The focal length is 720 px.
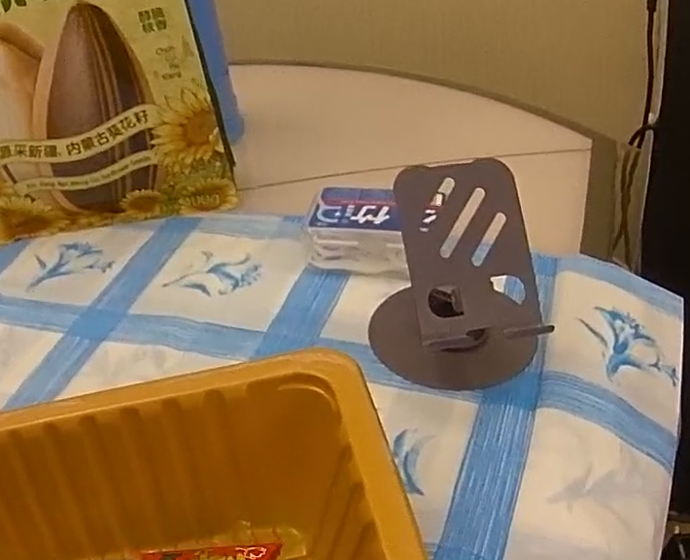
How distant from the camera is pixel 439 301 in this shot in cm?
33.7

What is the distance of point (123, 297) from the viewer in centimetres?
43.2

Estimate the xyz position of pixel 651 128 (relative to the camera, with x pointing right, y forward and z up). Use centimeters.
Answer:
(33.5, 73.3, 17.4)

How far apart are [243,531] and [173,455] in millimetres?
46

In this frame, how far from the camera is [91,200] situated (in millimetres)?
498

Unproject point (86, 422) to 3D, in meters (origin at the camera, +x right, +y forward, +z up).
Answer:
(-0.095, 0.252, -0.052)

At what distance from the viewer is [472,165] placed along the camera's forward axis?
0.337m

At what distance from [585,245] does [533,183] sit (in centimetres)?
8.3

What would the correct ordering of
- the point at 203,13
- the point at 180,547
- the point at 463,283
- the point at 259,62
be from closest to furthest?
the point at 180,547, the point at 463,283, the point at 203,13, the point at 259,62

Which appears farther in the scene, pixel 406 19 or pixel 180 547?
pixel 406 19

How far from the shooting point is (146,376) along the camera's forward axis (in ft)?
1.211

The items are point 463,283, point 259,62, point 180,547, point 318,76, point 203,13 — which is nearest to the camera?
point 180,547

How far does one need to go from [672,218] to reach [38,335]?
2.117 ft

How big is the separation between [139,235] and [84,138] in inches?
3.13

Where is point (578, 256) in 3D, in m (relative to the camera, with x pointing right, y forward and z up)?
(0.143, 0.430, 0.018)

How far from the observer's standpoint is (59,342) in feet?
1.310

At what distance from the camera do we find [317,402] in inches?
10.24

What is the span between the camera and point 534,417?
0.328 meters

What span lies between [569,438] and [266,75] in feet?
1.836

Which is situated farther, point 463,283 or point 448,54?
point 448,54

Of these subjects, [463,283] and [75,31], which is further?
[75,31]

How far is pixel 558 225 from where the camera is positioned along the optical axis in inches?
18.67

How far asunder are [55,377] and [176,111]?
196 mm
